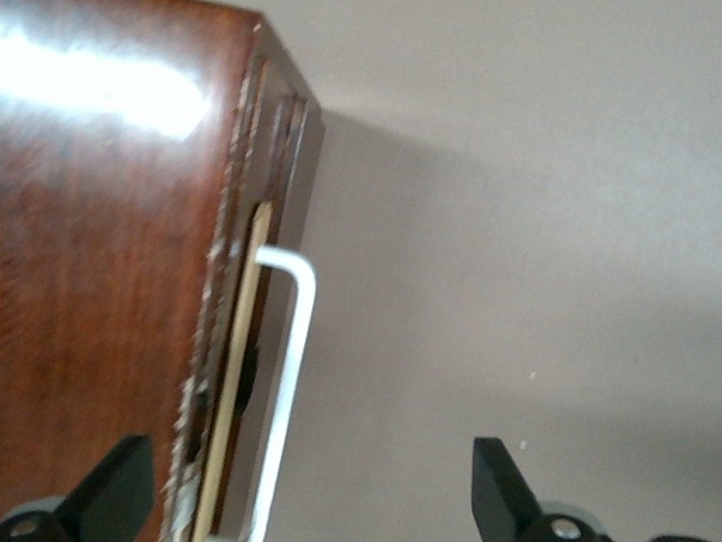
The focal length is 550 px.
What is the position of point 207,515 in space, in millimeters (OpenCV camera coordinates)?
(-76, 122, 270)

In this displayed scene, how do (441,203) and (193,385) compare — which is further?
(441,203)

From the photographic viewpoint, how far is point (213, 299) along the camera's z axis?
212mm

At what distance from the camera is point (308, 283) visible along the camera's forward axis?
25.9 centimetres

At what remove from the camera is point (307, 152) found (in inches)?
13.26

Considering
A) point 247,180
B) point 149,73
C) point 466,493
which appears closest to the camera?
point 149,73

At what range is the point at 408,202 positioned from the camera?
1.329 ft

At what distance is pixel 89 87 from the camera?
0.196 metres

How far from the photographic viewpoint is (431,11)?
15.25 inches

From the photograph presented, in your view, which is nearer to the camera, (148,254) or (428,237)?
(148,254)

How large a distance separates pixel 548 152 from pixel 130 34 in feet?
0.984

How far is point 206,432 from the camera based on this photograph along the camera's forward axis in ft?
0.801

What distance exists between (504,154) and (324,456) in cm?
26.9

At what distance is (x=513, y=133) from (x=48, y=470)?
347 mm

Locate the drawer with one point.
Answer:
[262, 324]

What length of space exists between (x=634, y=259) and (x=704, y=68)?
14.2 cm

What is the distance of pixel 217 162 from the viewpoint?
197 millimetres

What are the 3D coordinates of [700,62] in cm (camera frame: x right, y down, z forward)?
(23.9, -14.7, 38.5)
